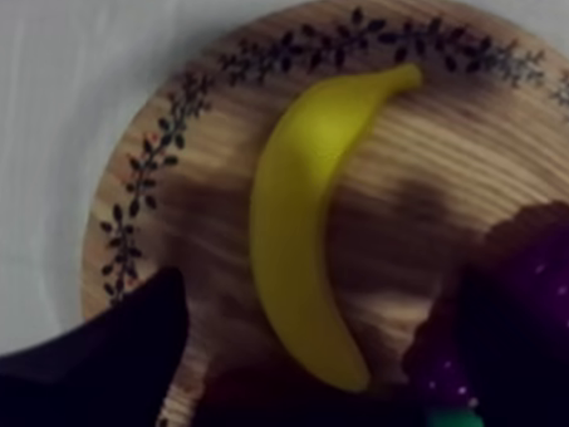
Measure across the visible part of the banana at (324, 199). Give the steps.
Physical size: about 12.5 cm
Edge pixels: (297, 361), (346, 75)
Apparent size = sqrt((346 - 297)^2 + (361 - 75)^2) = 290 px
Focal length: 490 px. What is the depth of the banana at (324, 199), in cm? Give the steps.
Distance = focal length * physical size / apparent size = 490 * 12.5 / 290 = 21.1 cm
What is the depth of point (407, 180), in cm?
22.1
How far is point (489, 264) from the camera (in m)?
0.220
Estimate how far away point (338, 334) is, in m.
0.207
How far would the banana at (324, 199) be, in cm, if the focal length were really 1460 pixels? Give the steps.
Distance = focal length * physical size / apparent size = 1460 * 12.5 / 290 = 62.9 cm
